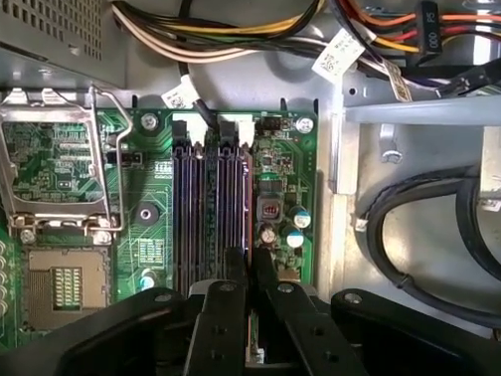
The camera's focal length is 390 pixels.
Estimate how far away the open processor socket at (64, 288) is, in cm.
18.6
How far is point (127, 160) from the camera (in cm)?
17.9
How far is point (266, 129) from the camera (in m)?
0.182
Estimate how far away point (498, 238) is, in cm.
20.8
